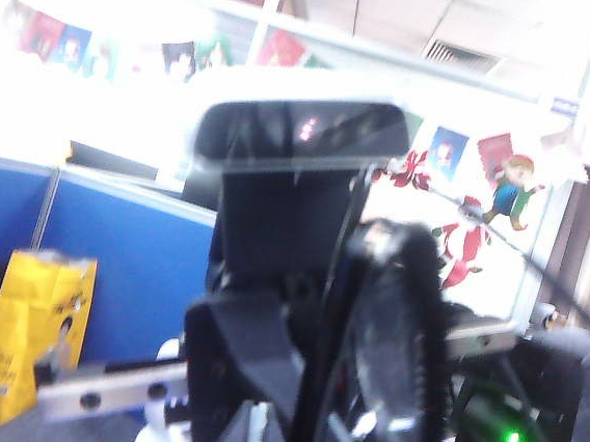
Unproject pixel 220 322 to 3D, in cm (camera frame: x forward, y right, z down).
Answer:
(14.2, -2.2, 3.0)

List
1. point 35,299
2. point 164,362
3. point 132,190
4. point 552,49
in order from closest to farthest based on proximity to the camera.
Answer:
point 164,362, point 35,299, point 132,190, point 552,49

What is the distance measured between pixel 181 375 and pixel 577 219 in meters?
3.042

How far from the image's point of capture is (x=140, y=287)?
2.821 feet

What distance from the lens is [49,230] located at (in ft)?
3.009

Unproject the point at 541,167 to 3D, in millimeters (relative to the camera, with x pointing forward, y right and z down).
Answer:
(1589, 835, -181)

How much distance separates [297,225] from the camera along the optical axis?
167mm

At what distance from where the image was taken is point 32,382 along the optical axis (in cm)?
78.3

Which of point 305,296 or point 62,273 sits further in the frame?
point 62,273

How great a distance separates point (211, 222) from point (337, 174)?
2.241 ft

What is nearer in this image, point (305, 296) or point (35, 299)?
point (305, 296)

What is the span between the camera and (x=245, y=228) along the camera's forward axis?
0.164 meters

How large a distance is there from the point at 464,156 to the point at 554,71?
0.915m

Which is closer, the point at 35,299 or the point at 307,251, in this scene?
the point at 307,251

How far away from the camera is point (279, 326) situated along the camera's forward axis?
0.145m

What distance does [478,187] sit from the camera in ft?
5.364

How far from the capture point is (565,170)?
1574mm

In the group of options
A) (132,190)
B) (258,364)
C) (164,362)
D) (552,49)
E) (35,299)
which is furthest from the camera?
(552,49)

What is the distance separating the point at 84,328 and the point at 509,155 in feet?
4.616

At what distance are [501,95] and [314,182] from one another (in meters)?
2.044

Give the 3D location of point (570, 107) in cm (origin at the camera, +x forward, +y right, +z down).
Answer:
(190.1, 111.7, -46.1)

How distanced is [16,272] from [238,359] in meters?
0.770

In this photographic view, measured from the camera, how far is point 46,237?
0.920 m
